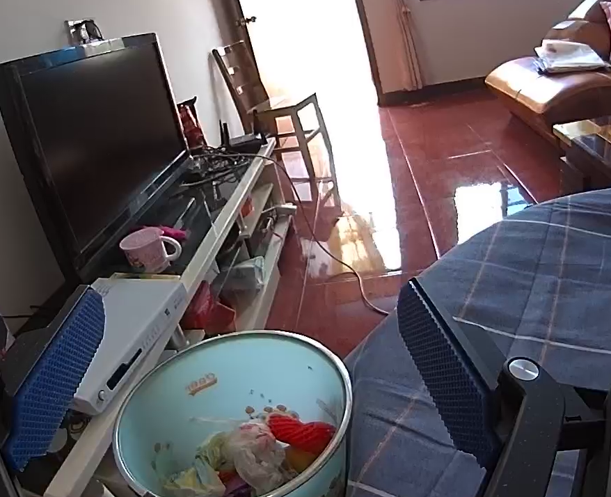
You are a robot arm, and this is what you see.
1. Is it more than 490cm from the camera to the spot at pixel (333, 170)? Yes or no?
No
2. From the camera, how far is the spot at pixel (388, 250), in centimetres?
169.4cm
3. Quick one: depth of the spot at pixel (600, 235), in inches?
16.9in
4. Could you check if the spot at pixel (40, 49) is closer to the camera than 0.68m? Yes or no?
No
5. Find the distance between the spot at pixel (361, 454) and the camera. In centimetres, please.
29.2cm
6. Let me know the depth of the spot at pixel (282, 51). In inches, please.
126.5in
